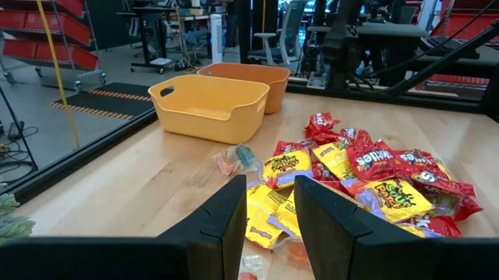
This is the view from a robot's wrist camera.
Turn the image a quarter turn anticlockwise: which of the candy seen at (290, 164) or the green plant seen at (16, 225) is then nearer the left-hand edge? The candy
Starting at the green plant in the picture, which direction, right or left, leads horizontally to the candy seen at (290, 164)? Right
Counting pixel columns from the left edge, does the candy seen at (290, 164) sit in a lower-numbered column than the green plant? No
